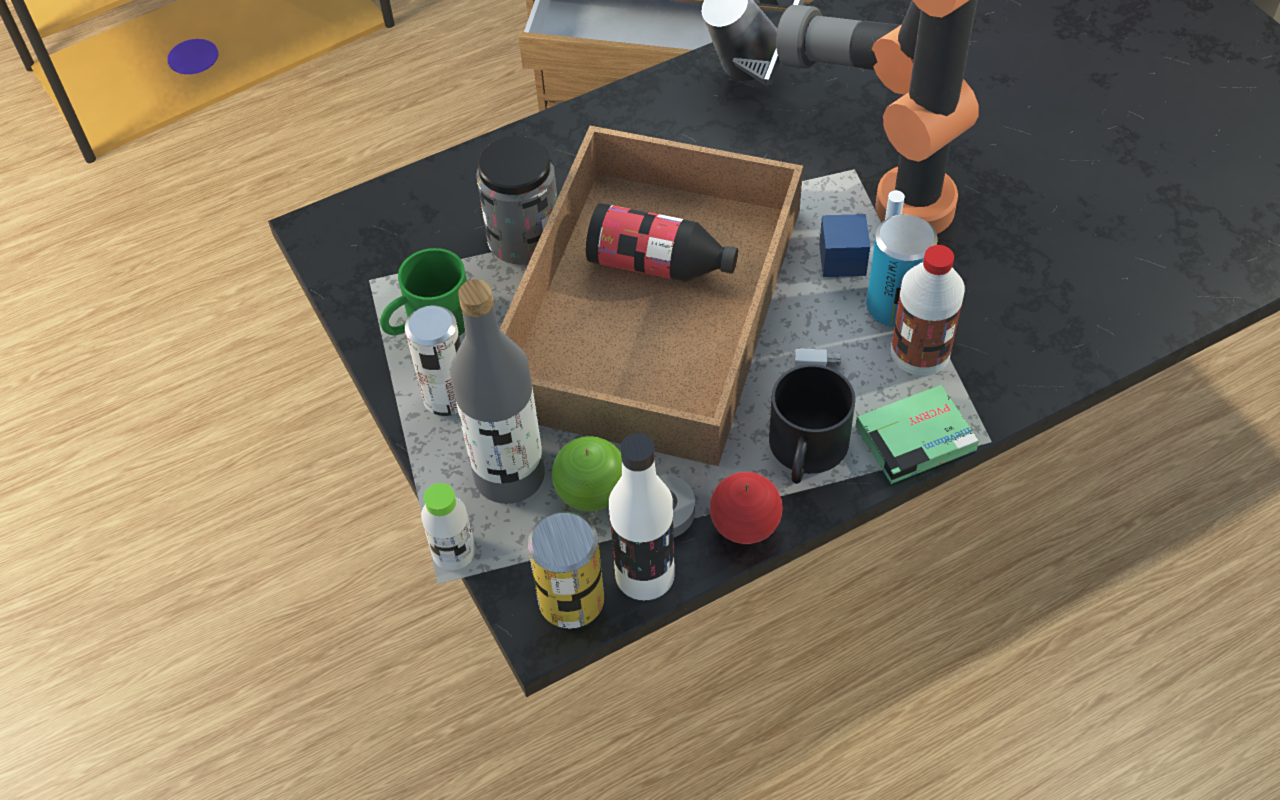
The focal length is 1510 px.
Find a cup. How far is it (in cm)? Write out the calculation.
Location: (739, 33)
Edges: (714, 45), (771, 23)
Apparent size = sqrt((771 - 714)**2 + (45 - 23)**2) = 61 px
Physical size ~ 7.7 cm
Distance = focal length * physical size / apparent size = 1510 * 7.7 / 61 = 190.6 cm
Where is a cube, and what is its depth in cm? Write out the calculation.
Location: (844, 245)
Edges: (844, 215), (844, 276)
Apparent size = 276 - 215 = 61 px
Physical size ~ 7.0 cm
Distance = focal length * physical size / apparent size = 1510 * 7.0 / 61 = 173.3 cm
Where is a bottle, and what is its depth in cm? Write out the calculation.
Location: (495, 403)
Edges: (456, 399), (531, 383)
Apparent size = sqrt((531 - 456)**2 + (399 - 383)**2) = 77 px
Physical size ~ 7.4 cm
Distance = focal length * physical size / apparent size = 1510 * 7.4 / 77 = 145.1 cm
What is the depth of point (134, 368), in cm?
257.4
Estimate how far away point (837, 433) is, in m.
1.538
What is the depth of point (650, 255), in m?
1.700
